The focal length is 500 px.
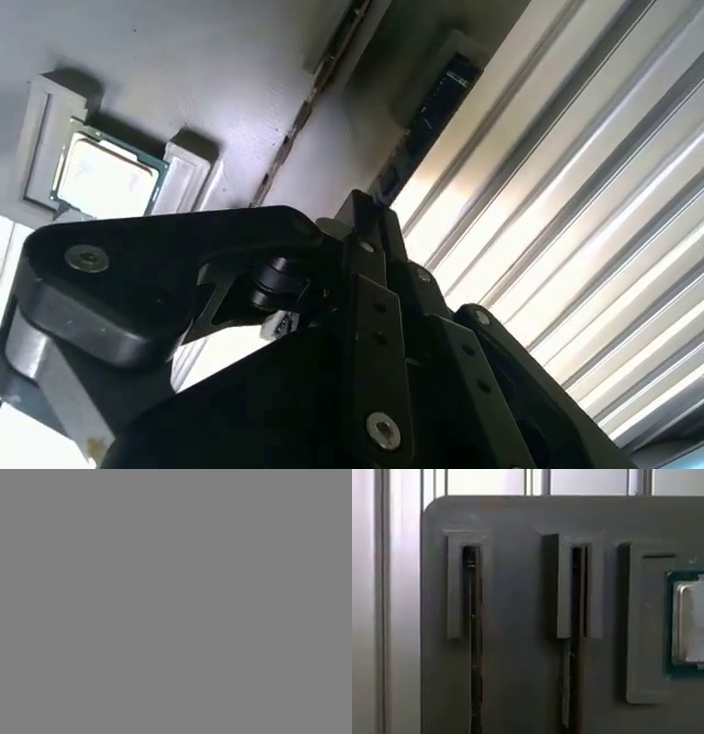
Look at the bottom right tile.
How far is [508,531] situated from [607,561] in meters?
0.037

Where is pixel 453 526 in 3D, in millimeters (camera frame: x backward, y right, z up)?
(-180, -27, 27)

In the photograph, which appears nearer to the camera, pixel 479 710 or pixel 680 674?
pixel 479 710

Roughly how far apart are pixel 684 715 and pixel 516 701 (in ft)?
0.209

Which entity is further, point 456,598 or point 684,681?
point 684,681

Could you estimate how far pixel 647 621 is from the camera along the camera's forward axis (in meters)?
0.187

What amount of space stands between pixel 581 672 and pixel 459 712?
47 millimetres

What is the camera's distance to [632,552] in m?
0.184

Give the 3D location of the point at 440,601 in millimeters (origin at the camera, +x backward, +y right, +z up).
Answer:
(-181, -32, 0)

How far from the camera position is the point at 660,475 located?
20.0 cm

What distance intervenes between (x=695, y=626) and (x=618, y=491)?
0.187 ft

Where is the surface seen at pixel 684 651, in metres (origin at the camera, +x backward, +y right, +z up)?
(-0.187, 0.054, -0.018)

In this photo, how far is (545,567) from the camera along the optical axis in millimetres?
185

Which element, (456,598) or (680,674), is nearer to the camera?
(456,598)

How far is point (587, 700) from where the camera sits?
0.634ft

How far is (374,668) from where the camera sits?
186 mm

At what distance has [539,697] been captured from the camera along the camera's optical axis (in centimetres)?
19.0

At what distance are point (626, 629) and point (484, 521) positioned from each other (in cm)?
6.4

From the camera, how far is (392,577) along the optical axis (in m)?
0.184

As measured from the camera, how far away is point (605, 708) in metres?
0.195
